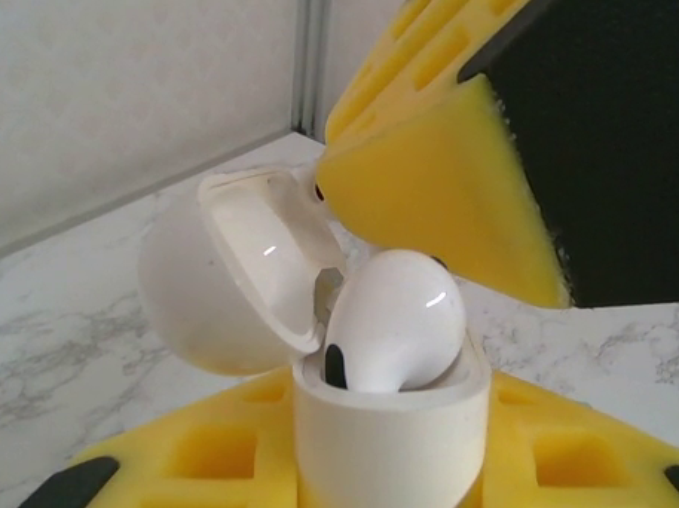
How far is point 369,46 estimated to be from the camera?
807 millimetres

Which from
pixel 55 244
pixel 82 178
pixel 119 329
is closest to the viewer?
pixel 119 329

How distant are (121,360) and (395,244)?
0.452 m

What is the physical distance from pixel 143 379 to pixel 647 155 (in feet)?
1.539

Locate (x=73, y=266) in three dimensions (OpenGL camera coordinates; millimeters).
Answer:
(-253, -11, -575)

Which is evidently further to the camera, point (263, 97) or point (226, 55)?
point (263, 97)

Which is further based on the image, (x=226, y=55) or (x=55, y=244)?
(x=226, y=55)

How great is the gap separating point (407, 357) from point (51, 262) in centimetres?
59.2

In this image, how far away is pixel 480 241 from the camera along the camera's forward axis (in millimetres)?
74

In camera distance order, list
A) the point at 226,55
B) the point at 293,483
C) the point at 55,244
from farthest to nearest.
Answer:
the point at 226,55 > the point at 55,244 > the point at 293,483

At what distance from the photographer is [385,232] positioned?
0.086 m

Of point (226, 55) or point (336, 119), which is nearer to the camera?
point (336, 119)

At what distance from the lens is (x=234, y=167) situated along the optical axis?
759 mm

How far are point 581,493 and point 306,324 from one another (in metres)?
0.031

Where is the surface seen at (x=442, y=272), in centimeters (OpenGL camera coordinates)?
(1.1, -0.2, -6.2)

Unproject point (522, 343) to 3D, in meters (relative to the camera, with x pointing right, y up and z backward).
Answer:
(0.176, -0.086, -0.549)

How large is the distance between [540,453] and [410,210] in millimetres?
34

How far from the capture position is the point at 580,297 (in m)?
0.073

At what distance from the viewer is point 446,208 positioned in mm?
74

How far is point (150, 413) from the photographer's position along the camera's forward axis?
452 millimetres

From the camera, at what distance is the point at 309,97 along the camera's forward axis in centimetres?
88.5

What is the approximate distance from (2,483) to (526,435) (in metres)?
0.432

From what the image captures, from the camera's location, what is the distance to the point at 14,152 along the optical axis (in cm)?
57.7
